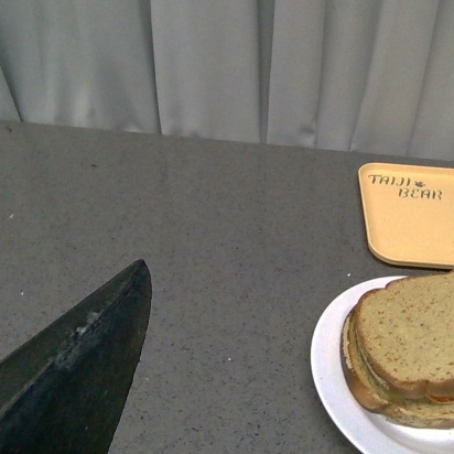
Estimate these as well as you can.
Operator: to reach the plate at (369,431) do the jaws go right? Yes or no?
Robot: Yes.
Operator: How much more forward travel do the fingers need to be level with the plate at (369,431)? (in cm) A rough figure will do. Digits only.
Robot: 11
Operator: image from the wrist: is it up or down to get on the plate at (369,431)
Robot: down
